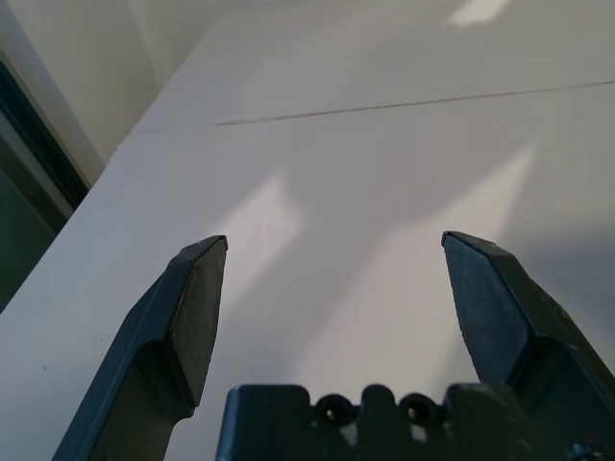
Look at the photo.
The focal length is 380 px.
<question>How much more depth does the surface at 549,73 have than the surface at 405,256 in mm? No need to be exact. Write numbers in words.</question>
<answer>One hundred five millimetres.</answer>
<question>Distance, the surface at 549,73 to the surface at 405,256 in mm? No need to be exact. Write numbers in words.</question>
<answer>Two hundred fifteen millimetres.</answer>
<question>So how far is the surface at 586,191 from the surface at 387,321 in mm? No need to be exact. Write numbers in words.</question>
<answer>One hundred twenty-eight millimetres.</answer>
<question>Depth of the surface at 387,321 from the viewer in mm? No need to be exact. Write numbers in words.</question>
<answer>One hundred fifty-three millimetres.</answer>
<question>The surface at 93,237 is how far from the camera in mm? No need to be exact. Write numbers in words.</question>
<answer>Two hundred seventeen millimetres.</answer>
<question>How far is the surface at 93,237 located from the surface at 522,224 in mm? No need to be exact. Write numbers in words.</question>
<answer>Two hundred twenty-eight millimetres.</answer>
